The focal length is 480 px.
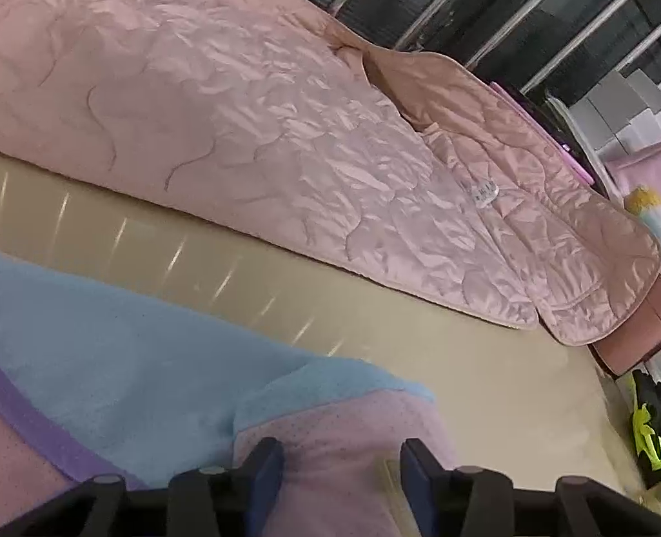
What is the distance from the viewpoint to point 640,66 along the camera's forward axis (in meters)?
0.84

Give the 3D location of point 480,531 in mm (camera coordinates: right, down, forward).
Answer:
(25, 43, 69)

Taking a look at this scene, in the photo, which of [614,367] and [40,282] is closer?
[40,282]

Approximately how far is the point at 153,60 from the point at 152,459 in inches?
11.65

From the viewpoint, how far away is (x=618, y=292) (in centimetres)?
52.7

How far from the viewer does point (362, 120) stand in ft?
1.73

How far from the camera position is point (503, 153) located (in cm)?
67.0

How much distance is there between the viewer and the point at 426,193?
491 mm

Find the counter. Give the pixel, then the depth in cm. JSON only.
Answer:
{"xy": [504, 383], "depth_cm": 33.2}

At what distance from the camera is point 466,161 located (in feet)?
2.25

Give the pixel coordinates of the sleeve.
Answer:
[343,474]

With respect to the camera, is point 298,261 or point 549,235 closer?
point 298,261

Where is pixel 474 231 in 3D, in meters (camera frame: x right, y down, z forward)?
(0.154, -0.043, 0.506)

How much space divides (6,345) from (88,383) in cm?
3.2

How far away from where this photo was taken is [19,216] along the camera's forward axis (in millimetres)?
175

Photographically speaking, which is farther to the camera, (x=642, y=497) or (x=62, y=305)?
(x=642, y=497)

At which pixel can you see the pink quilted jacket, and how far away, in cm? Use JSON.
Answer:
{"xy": [246, 106], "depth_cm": 36.1}

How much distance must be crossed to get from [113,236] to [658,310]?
0.58 m

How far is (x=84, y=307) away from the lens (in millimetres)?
163

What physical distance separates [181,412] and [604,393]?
49.7 cm
